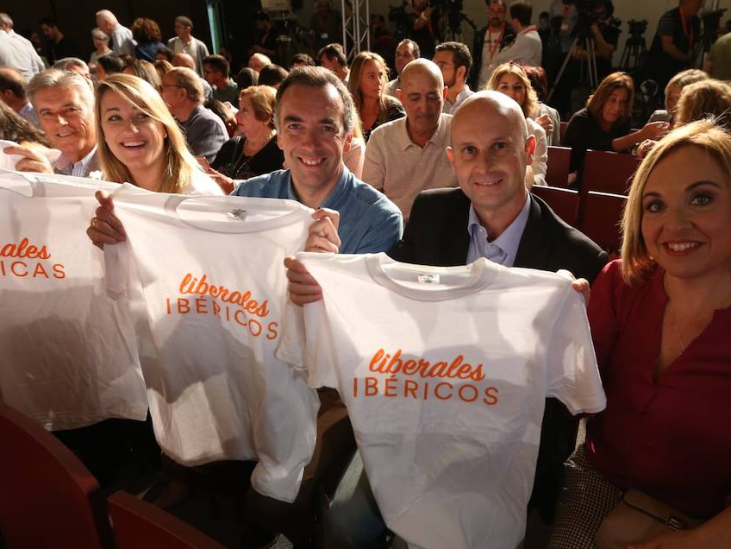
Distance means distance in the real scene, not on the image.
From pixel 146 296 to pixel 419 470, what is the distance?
0.95 m

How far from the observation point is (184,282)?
64.3 inches

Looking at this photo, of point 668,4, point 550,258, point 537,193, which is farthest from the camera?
point 668,4

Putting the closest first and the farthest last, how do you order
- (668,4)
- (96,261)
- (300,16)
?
(96,261) → (668,4) → (300,16)

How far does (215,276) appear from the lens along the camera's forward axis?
159 centimetres

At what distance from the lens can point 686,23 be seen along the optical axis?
19.6ft

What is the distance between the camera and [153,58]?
25.9 feet

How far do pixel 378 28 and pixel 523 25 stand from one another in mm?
4739

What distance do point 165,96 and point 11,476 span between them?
3.43 m

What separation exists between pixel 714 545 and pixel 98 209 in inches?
71.9

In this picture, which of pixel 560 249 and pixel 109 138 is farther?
pixel 109 138

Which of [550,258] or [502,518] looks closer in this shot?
[502,518]

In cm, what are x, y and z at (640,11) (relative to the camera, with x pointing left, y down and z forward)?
(-461, -437, 856)

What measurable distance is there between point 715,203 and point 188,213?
137 cm

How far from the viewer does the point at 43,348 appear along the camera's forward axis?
6.42 ft

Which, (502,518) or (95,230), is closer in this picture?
(502,518)

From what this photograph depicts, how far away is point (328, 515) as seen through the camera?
154cm

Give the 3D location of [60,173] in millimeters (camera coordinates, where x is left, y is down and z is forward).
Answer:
(1353, -453, 2588)

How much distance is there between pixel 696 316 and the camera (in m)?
1.26

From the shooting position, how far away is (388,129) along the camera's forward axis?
3239mm

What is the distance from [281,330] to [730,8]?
9655 millimetres

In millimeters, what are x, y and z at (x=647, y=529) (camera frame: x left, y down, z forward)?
(-659, 594, 1176)

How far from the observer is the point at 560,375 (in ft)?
4.12
